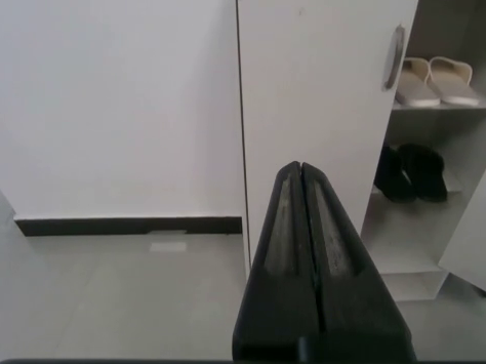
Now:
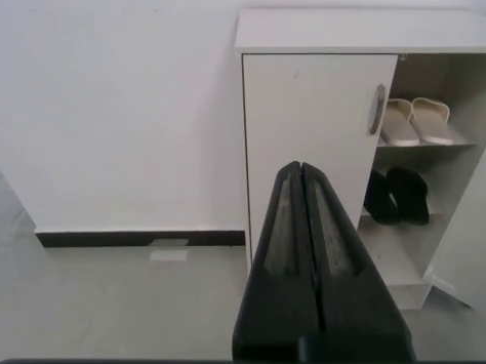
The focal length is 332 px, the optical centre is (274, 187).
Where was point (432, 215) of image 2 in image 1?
[450, 193]
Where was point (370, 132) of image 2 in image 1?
[386, 87]
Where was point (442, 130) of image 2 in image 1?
[465, 91]
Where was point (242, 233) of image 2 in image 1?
[239, 219]
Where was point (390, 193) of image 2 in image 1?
[402, 170]
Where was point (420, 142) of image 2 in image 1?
[441, 103]
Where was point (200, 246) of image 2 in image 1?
[193, 234]
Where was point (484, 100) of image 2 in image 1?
out of view
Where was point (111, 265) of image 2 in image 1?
[97, 254]
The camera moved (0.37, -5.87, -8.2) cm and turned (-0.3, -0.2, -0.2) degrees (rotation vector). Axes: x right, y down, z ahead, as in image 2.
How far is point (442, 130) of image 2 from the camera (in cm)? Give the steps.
Match in image 1: (465, 91)
Lens distortion: small
Without the rotation = (465, 91) rotated by (0.3, 0.2, 0.2) degrees = (467, 90)
Shift in y = 90 − 130 = -40 px
Pixels from centre = 90 − 187 = -97 px
Depth = (focal length × move down − pixels from centre × move ahead) ÷ shift = (332 × (-5.87) − (-97) × (-8.2)) ÷ (-40) = (-1948.84 − 795.4) ÷ (-40) = -2744.24 ÷ (-40) = 68.6 cm
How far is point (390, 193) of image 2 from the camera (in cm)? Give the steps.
Match in image 1: (402, 170)
Lens distortion: small
Without the rotation = (402, 170) rotated by (0.3, 0.2, 0.2) degrees = (403, 169)
Shift in y = 169 − 193 = -24 px
Pixels from centre = 169 − 187 = -18 px
Depth = (focal length × move down − pixels from centre × move ahead) ÷ shift = (332 × (-5.87) − (-18) × (-8.2)) ÷ (-24) = (-1948.84 − 147.6) ÷ (-24) = -2096.44 ÷ (-24) = 87.4 cm
